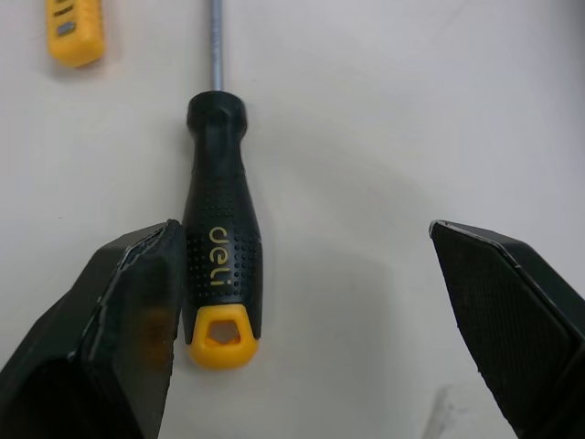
Q1. Compare the depth of the black-and-yellow screwdriver at <219, 266> and the surface at <458, 284>. Which is farther?
A1. black-and-yellow screwdriver at <219, 266>

Q2. please estimate depth for the surface at <255, 222>
(Unit: cm)
A2. 11.7

Q3. Which is nearest the camera out of the surface at <262, 82> and the surface at <164, 373>?
A3. surface at <164, 373>

Q4. Give me the range from the camera to the surface at <271, 292>. (Unit: cm)
A4. 11.7

Q5. Compute the depth of the surface at <70, 53> in camera coordinates. (Unit: cm)
A5. 13.2

